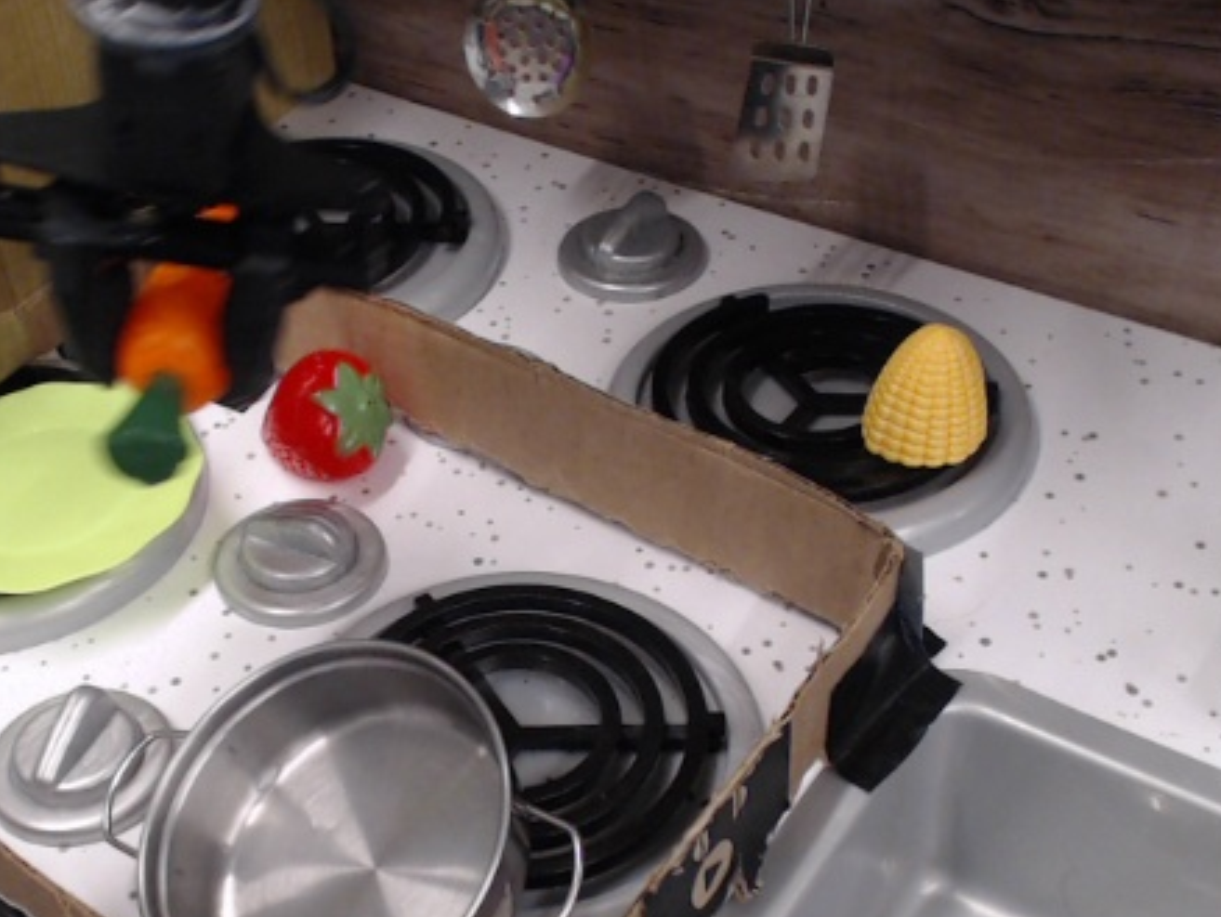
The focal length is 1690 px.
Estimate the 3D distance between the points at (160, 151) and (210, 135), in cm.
1.4
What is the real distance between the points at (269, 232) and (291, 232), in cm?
0.5
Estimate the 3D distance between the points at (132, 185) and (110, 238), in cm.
2.5
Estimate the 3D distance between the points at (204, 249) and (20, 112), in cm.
5.3
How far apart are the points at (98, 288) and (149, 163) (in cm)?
4.5
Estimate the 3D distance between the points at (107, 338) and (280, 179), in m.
0.070
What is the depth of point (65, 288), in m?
0.418
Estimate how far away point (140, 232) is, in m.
0.413
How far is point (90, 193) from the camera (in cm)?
41.3
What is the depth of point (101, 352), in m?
0.437
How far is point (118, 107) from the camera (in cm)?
37.7
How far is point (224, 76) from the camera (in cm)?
37.0
